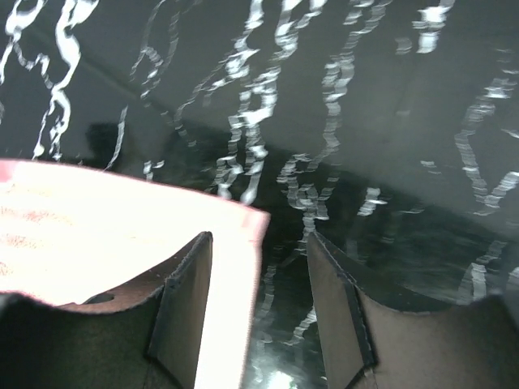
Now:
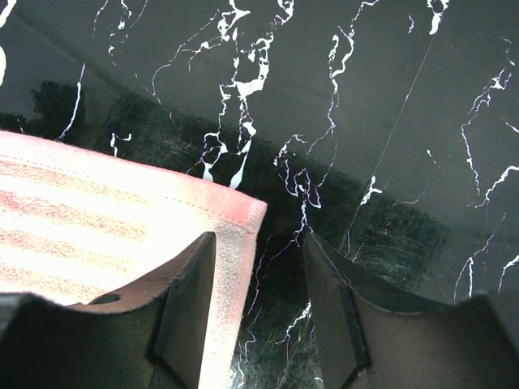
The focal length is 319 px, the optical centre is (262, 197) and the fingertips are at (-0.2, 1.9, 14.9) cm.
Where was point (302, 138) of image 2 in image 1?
[308, 158]
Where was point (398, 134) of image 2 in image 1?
[397, 149]
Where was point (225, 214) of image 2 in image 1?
[230, 224]
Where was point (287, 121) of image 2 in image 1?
[293, 143]
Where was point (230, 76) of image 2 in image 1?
[242, 107]
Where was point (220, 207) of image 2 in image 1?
[225, 218]
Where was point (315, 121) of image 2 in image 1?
[318, 142]
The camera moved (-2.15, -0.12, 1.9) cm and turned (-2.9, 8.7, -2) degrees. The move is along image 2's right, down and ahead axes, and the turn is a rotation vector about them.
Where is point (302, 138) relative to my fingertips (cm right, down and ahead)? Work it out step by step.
Same point in image 1: (308, 158)
Lens distortion: small
Without the rotation = (308, 158) rotated by (2.9, -8.7, 2) degrees = (261, 143)
Disparity in x = 261 - 302 = -41 px
Pixels from centre = 261 - 262 = -1 px
Depth = (focal length · move right - pixels from centre · move ahead) / disparity = (319 · (-2.15) - (-1) · 1.9) / (-41) = (-685.85 - (-1.9)) / (-41) = -683.95 / (-41) = 16.7 cm
Right of the camera = (x - centre x) · depth / focal length = (302 - 262) · 16.7 / 319 = 2.1 cm
Down from the camera = (y - centre y) · depth / focal length = (138 - 197) · 16.7 / 319 = -3.1 cm
Offset = (right, down, depth) - fingertips = (2.1, -3.1, 16.7) - (-0.2, 1.9, 14.9) = (2.3, -5.0, 1.8) cm
If I closed now, would that point be between the fingertips? no
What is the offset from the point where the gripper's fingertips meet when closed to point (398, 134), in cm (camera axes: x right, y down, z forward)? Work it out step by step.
Same point in image 1: (397, 149)
Lens distortion: small
Without the rotation = (397, 149) rotated by (2.9, -8.7, 2) degrees = (346, 139)
Disparity in x = 346 - 398 = -52 px
Pixels from centre = 346 - 262 = 84 px
Depth = (focal length · move right - pixels from centre · move ahead) / disparity = (319 · (-2.15) - 84 · 1.9) / (-52) = (-685.85 - 159.6) / (-52) = -845.45 / (-52) = 16.3 cm
Right of the camera = (x - centre x) · depth / focal length = (398 - 262) · 16.3 / 319 = 6.9 cm
Down from the camera = (y - centre y) · depth / focal length = (134 - 197) · 16.3 / 319 = -3.2 cm
Offset = (right, down, depth) - fingertips = (6.9, -3.2, 16.3) - (-0.2, 1.9, 14.9) = (7.1, -5.1, 1.4) cm
If I closed now, would that point be between the fingertips? no
